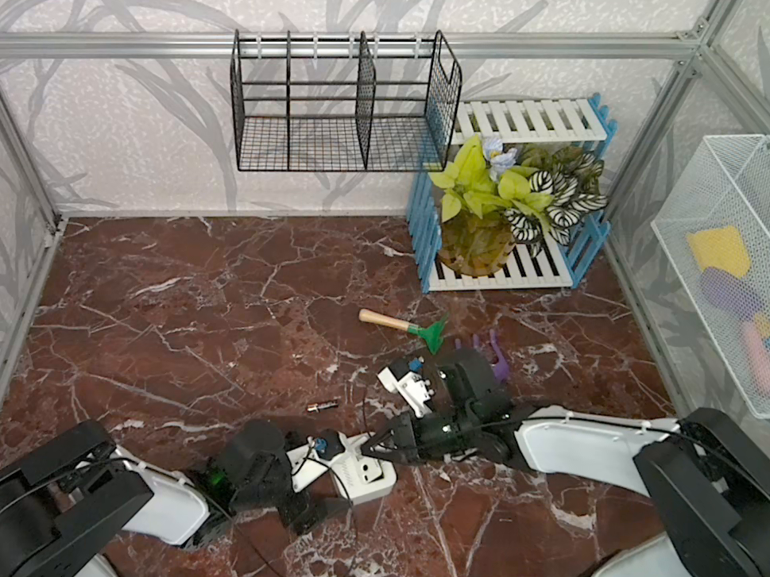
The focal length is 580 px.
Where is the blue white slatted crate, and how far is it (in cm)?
(559, 260), 113.4 cm
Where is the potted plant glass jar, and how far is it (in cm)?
(502, 200), 91.7 cm
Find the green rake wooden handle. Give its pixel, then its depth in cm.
(431, 332), 104.5 cm
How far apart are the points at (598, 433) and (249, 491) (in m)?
0.40
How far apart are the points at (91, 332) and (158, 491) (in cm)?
56.9
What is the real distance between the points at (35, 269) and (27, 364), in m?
0.27
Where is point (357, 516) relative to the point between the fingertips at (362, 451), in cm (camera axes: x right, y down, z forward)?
-0.7, 9.3, -0.3
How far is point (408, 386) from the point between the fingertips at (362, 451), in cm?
11.7
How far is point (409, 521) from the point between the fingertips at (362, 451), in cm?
11.9
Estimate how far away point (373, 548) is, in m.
0.82
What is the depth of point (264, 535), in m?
0.83
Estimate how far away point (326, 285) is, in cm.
112.3
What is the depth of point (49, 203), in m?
1.23
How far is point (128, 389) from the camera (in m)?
0.98
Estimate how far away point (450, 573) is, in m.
0.80
